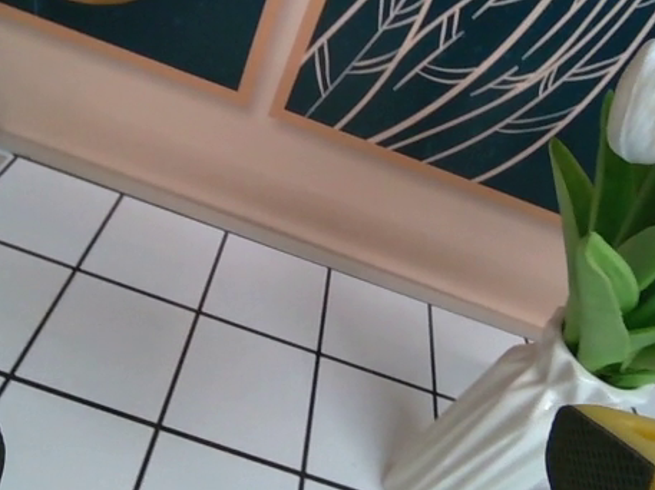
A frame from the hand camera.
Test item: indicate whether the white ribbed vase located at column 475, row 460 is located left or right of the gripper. right
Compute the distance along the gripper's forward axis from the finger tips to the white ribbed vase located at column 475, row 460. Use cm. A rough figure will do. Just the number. 15
